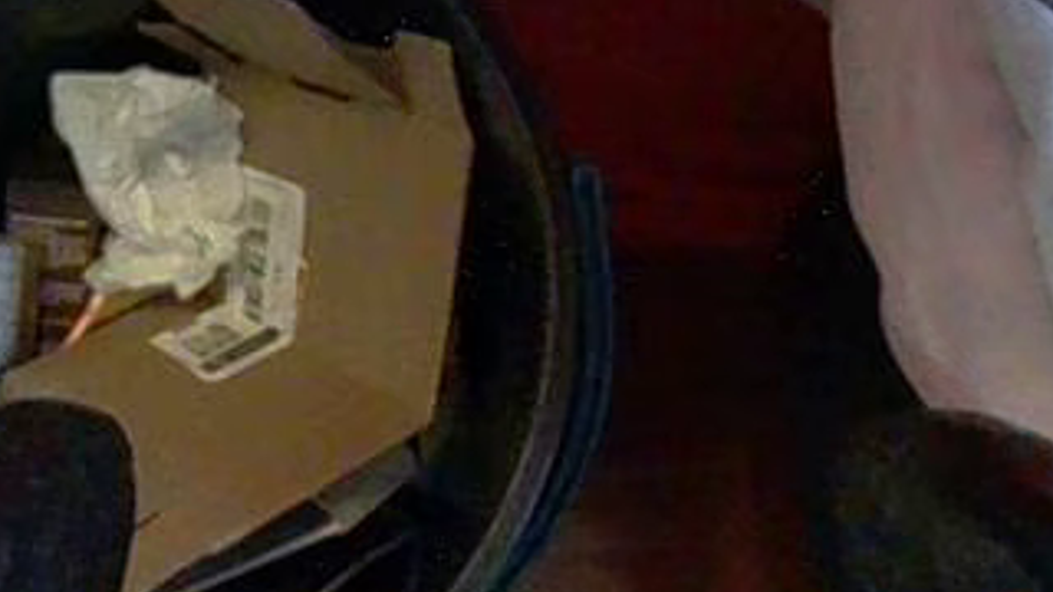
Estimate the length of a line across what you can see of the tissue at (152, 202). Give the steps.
Physical span: about 8.3 cm
Edge pixels: (142, 70), (159, 283)
Span in pixels = sqrt((159 - 142)^2 + (283 - 70)^2) = 214 px
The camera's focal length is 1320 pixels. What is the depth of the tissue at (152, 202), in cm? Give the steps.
Depth = focal length * physical span / span in pixels = 1320 * 8.3 / 214 = 51.2 cm
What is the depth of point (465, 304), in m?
0.442
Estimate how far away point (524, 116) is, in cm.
38.4
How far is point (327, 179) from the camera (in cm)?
47.3
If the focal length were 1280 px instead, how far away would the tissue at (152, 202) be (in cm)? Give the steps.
Depth = focal length * physical span / span in pixels = 1280 * 8.3 / 214 = 49.6 cm
